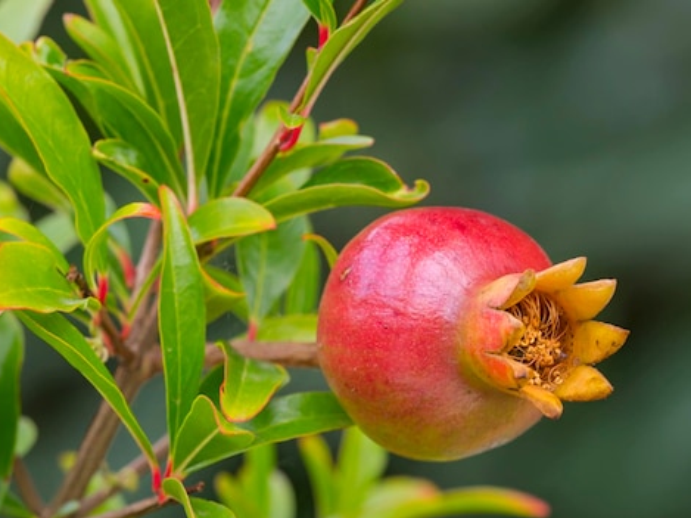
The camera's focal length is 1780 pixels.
- Tell me if the pomegranate fruit would slide into a 1 inch opening without touching the sides. (yes/no)
- no
- whats closer to the camera the green leaf near (180, 313) or the thin twig near (121, 477)
Reply in plain English.
- the green leaf
- Do you know how wide the thin twig near (121, 477) is? Reply in plain English.
- It's about 0.1 inches across.
